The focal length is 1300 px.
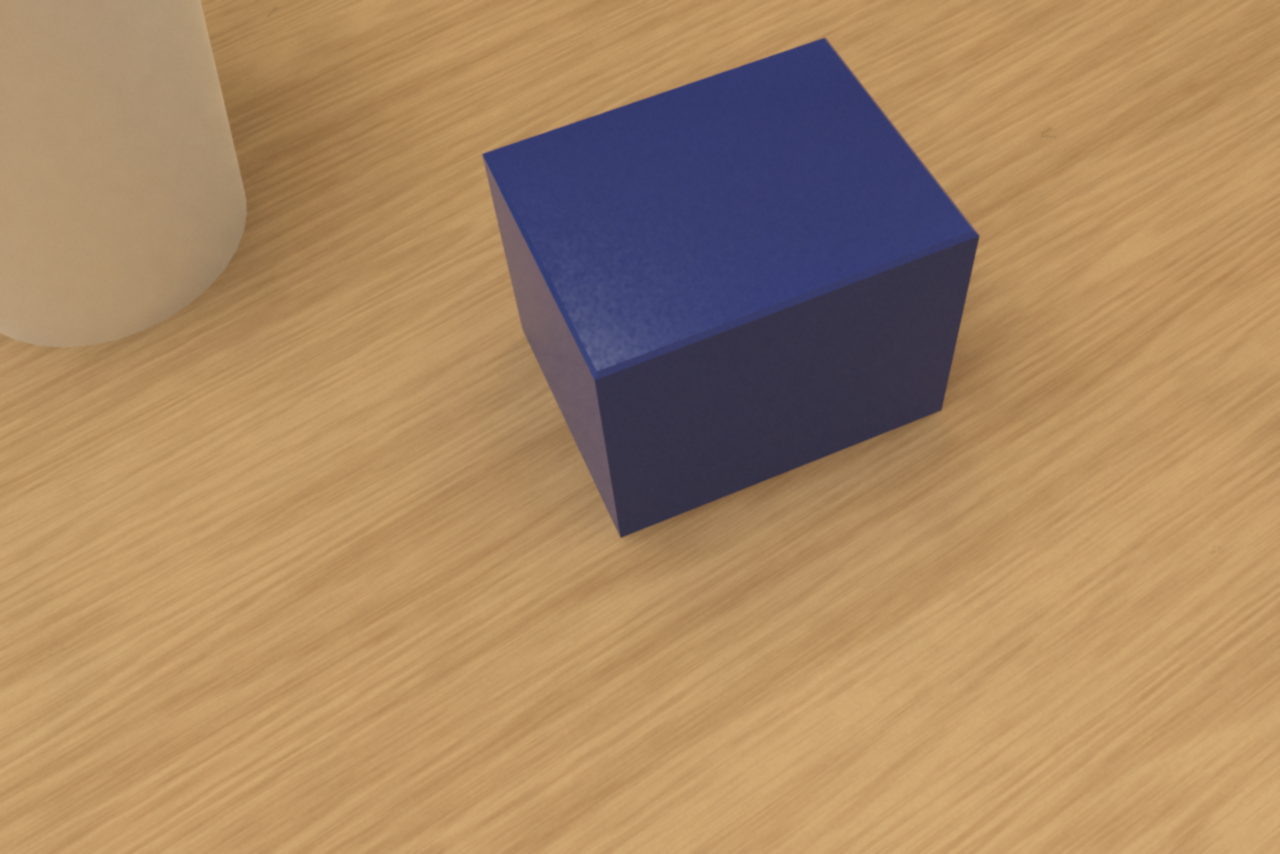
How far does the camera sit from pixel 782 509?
0.239 metres

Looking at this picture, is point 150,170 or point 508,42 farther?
point 508,42

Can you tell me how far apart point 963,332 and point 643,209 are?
79mm

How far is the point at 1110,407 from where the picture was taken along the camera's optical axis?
24.7cm

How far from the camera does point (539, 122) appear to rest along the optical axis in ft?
0.986

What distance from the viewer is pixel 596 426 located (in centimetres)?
21.3

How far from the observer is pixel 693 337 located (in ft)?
0.653

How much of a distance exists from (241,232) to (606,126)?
10.2cm

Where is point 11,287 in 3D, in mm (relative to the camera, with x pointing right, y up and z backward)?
(-121, 27, -251)

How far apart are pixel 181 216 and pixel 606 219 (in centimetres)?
9.7

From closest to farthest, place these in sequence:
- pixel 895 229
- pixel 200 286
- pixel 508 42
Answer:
pixel 895 229, pixel 200 286, pixel 508 42

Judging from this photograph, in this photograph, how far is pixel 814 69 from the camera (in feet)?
0.755

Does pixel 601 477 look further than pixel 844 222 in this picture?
Yes

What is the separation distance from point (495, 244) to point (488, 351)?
29 millimetres

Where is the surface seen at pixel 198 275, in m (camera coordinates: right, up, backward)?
(-0.093, 0.032, -0.274)

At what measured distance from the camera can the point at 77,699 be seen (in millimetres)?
227

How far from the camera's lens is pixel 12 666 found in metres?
0.232

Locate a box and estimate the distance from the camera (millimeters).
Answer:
(732, 279), 205 millimeters
